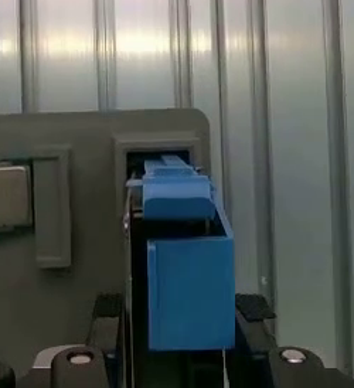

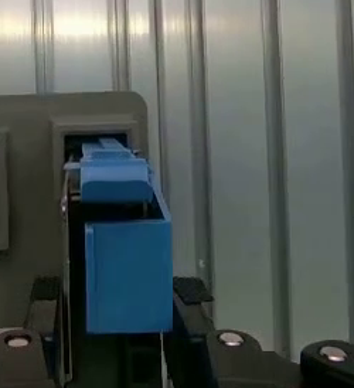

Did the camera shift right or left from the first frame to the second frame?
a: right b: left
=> a: right
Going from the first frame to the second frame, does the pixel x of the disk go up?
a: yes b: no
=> b: no
